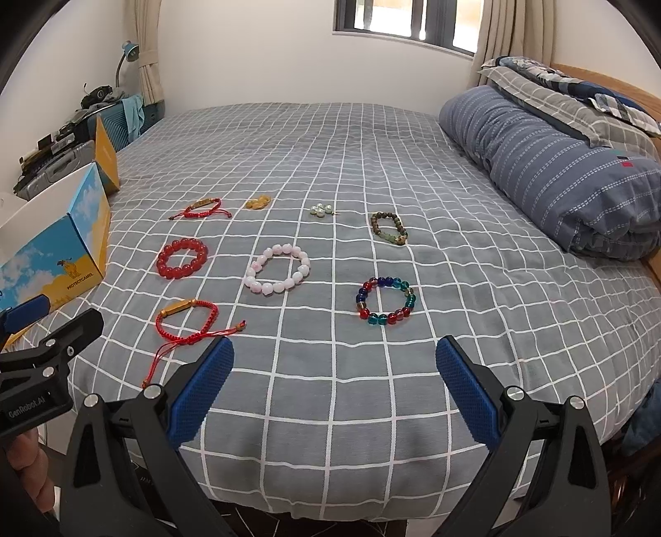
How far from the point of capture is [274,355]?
201mm

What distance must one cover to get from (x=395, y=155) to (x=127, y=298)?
69.6 cm

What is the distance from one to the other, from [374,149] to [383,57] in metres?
0.675

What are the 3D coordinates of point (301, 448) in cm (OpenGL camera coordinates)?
(-2.6, -12.7, -14.7)

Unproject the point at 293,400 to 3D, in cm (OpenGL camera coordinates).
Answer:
(-3.4, -9.9, -17.3)

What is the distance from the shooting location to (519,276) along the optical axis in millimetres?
293

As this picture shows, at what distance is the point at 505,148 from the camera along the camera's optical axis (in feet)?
1.537

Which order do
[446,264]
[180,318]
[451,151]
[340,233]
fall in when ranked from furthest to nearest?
[451,151] → [340,233] → [446,264] → [180,318]

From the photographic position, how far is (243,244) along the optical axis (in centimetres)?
30.4

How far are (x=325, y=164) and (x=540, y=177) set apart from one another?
47.8 cm

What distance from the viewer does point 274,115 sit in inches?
35.75

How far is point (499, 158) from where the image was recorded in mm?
501

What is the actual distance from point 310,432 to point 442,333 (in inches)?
5.97

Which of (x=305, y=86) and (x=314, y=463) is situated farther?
(x=305, y=86)

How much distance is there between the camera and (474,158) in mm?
702

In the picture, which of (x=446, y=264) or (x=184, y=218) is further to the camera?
(x=184, y=218)

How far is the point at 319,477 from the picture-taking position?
0.132m

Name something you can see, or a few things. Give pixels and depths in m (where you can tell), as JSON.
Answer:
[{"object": "multicolour bead bracelet", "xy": [386, 300]}, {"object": "gold tube", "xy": [177, 307], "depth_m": 0.220}, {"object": "red bead bracelet", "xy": [181, 260]}, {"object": "pink bead bracelet", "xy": [277, 269]}]
